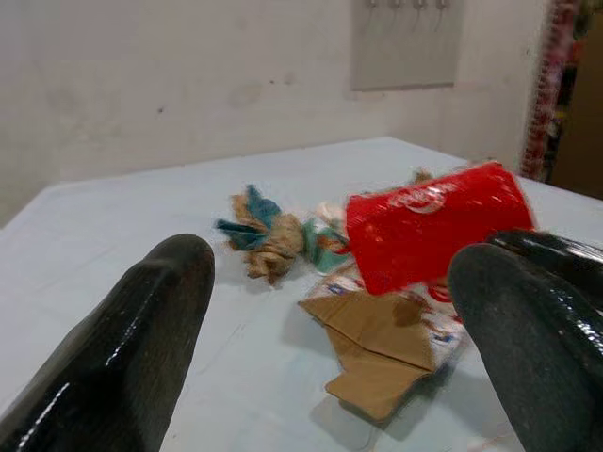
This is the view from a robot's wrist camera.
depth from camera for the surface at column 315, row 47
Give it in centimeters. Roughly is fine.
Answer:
84 cm
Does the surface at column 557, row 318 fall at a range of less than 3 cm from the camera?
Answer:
no
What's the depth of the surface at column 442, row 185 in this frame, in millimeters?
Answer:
252 mm
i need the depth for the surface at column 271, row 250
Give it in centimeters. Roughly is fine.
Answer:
34 cm
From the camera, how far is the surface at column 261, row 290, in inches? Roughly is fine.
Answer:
13 in
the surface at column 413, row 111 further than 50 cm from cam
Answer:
yes
